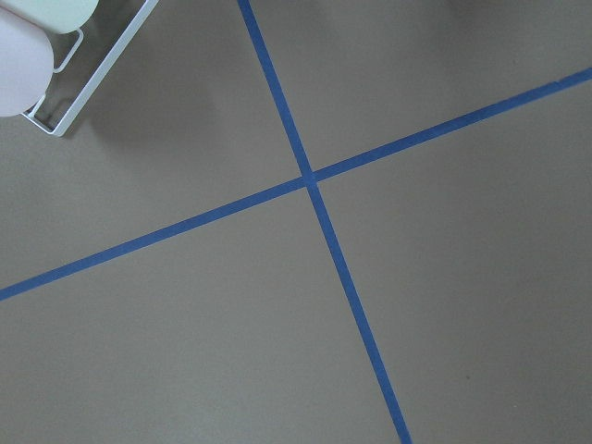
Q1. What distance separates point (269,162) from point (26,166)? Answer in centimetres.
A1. 22.8 centimeters

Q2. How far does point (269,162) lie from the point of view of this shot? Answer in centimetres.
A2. 38.9 centimeters

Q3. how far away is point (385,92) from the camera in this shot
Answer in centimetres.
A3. 38.1 centimeters

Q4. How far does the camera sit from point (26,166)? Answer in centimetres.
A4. 40.1 centimeters

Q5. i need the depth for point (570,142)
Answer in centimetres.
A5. 37.3 centimeters

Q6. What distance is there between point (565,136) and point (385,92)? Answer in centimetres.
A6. 16.1 centimeters

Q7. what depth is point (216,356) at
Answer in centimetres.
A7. 39.7 centimeters

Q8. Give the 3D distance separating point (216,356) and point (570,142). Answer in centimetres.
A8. 36.7 centimeters

